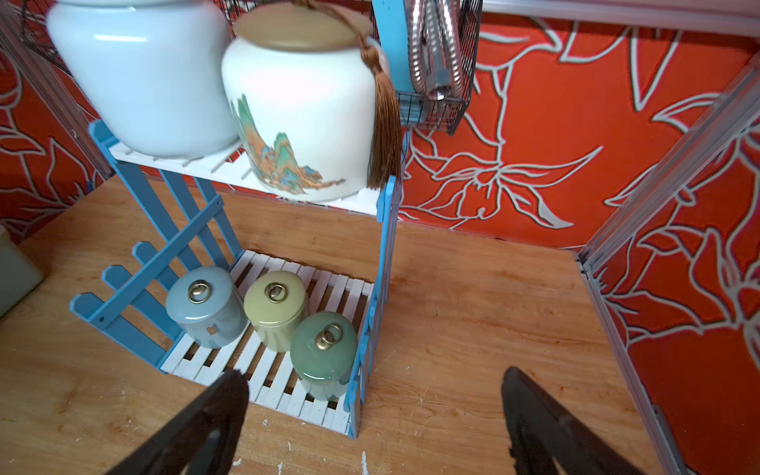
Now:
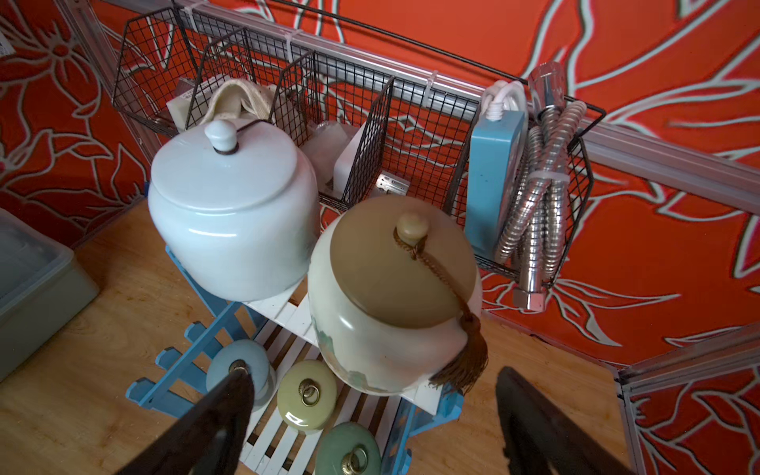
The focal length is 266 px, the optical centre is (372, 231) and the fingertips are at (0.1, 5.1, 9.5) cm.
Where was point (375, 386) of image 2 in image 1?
[303, 163]
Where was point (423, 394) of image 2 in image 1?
[365, 198]
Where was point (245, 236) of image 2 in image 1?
[155, 45]
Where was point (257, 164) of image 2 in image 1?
out of view
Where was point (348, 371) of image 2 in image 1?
[272, 146]
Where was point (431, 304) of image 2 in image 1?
[333, 38]
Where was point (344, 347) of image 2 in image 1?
[261, 106]
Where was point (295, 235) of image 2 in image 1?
[209, 59]
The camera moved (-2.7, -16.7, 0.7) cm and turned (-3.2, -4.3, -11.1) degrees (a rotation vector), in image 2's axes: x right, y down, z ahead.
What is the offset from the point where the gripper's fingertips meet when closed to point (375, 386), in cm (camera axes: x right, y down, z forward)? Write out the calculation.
Same point in image 1: (303, 163)
Lens distortion: small
Corrected for the turn = (303, 163) rotated by (3.2, 4.3, 11.1) degrees = (339, 138)
Disparity in y = 138 - 386 = -248 px
Pixels from centre = 138 - 231 = -93 px
Depth = (focal length · move down - pixels from centre · move ahead) / disparity = (266 · (-16.7) - (-93) · 0.7) / (-248) = (-4442.2 - (-65.1)) / (-248) = -4377.1 / (-248) = 17.6 cm
Right of the camera ≈ 0.2 cm
Down from the camera ≈ 9.5 cm
From the fingertips = (right, down, depth) - fingertips = (0.2, 9.5, 17.6) - (0.1, 5.1, 9.5) = (0.1, 4.4, 8.1) cm
Is that point where the fingertips would close? no
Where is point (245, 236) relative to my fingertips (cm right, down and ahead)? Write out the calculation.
Same point in image 1: (155, 45)
Lens distortion: small
Corrected for the turn = (155, 45) rotated by (3.2, 4.3, 11.1) degrees = (218, -4)
Disparity in y = -4 - 236 = -240 px
Pixels from centre = -4 - 231 = -235 px
Depth = (focal length · move down - pixels from centre · move ahead) / disparity = (266 · (-16.7) - (-235) · 0.7) / (-240) = (-4442.2 - (-164.5)) / (-240) = -4277.7 / (-240) = 17.8 cm
Right of the camera = (x - centre x) · depth / focal length = (245 - 372) · 17.8 / 266 = -8.5 cm
Down from the camera = (y - centre y) · depth / focal length = (236 - 231) · 17.8 / 266 = 0.3 cm
From the fingertips = (right, down, depth) - fingertips = (-8.5, 0.3, 17.8) - (0.1, 5.1, 9.5) = (-8.6, -4.8, 8.3) cm
Is that point where the fingertips would close? no
